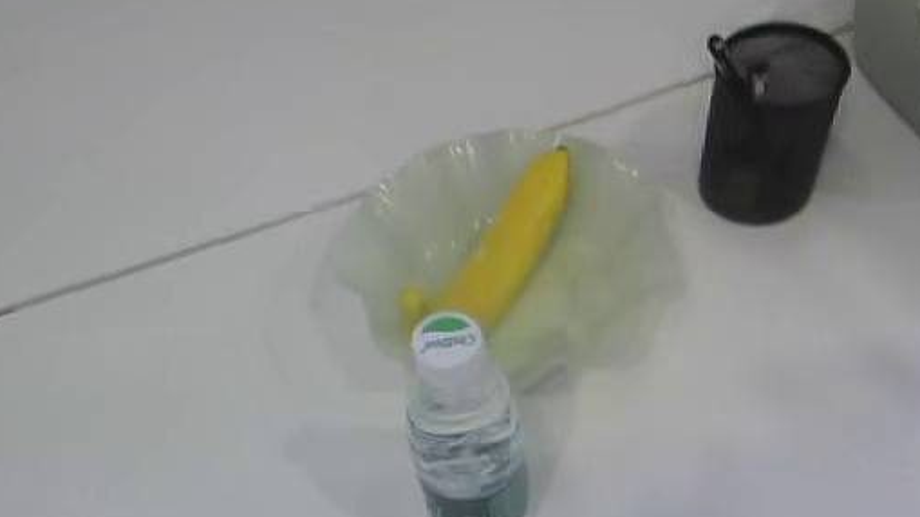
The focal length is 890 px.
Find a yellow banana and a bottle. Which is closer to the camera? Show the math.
Yellow banana: pixel (501, 264), depth ≈ 57.9 cm
Bottle: pixel (465, 436), depth ≈ 40.9 cm
Depths: 40.9 < 57.9
Closer: bottle
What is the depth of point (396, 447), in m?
0.562
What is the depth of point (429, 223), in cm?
62.7
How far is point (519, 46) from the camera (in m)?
0.757
